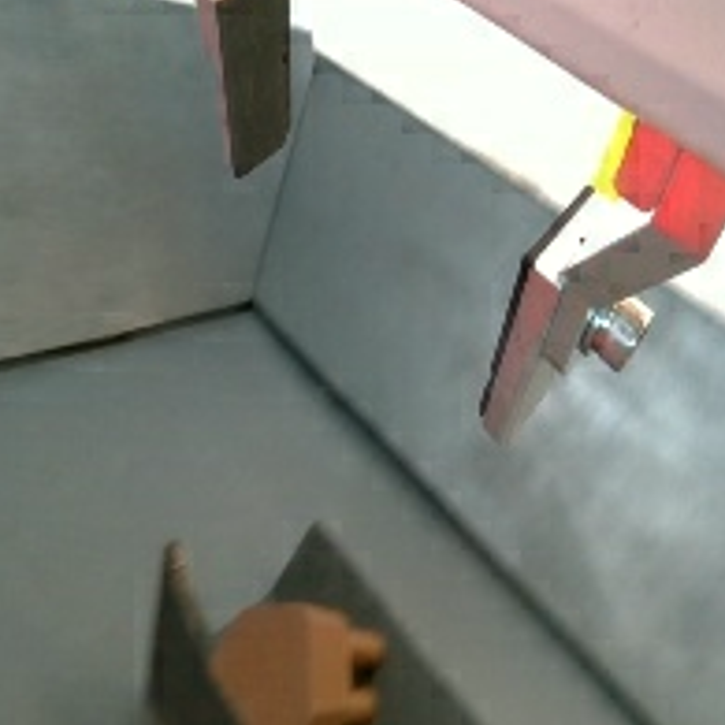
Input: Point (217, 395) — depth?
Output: Around 0.43 metres
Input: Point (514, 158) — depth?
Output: Around 0.60 metres
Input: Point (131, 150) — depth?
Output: Around 0.45 metres
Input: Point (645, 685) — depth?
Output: Around 0.35 metres
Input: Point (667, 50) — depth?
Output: Around 0.07 metres
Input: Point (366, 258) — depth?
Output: Around 0.51 metres
